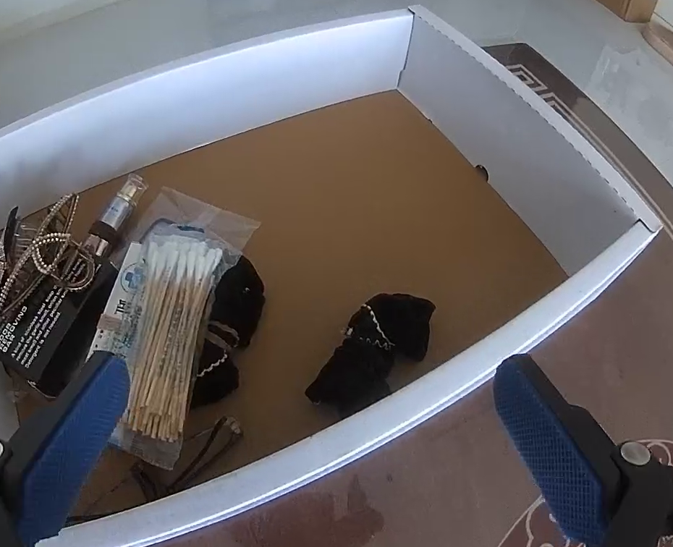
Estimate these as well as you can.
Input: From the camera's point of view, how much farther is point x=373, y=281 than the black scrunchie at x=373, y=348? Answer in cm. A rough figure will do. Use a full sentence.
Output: Depth-wise, point x=373, y=281 exceeds the black scrunchie at x=373, y=348 by 6 cm.
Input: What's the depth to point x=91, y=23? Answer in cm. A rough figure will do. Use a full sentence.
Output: Looking through the camera, point x=91, y=23 is about 155 cm away.
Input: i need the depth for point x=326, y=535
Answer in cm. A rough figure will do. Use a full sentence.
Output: The distance from the camera to point x=326, y=535 comes out to 24 cm.
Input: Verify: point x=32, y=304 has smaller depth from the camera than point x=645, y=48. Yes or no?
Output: Yes
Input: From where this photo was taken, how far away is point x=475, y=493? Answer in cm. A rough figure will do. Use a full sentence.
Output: The distance between the lens and point x=475, y=493 is 26 cm.
